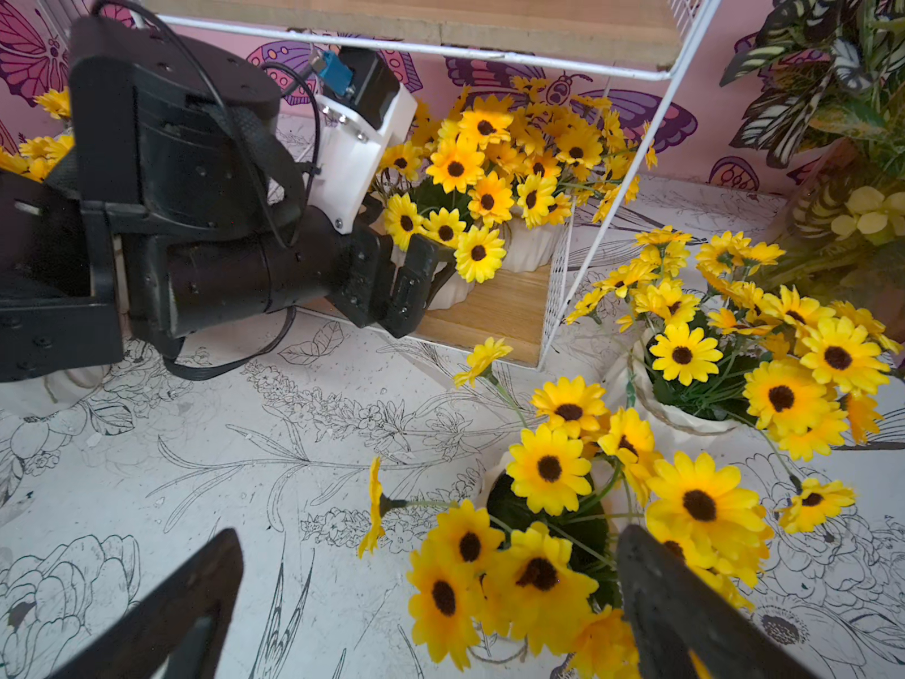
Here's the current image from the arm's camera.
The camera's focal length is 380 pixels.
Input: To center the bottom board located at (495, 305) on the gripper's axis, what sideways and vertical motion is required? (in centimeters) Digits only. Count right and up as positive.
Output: [6.7, -6.9]
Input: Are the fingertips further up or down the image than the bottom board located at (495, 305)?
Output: down
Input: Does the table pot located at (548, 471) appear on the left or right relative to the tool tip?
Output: right
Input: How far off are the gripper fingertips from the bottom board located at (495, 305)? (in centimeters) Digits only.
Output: 32.8
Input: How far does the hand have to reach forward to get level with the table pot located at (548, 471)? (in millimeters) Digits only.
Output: 78
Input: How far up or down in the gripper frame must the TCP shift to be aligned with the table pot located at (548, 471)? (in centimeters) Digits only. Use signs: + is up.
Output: -5.3
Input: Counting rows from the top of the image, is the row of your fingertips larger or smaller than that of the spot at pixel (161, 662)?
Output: smaller
